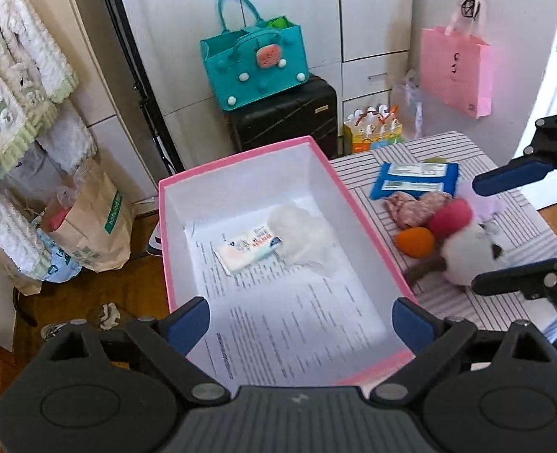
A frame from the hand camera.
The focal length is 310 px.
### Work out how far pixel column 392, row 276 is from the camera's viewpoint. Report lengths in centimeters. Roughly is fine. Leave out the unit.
27

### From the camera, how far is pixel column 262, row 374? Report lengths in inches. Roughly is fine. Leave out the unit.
12

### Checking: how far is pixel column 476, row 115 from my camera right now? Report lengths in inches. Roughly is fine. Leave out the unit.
33

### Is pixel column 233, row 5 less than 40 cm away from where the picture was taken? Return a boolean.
False

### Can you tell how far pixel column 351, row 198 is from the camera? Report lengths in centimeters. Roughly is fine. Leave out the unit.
32

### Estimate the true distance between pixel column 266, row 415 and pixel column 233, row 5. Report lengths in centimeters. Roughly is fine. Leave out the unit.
104

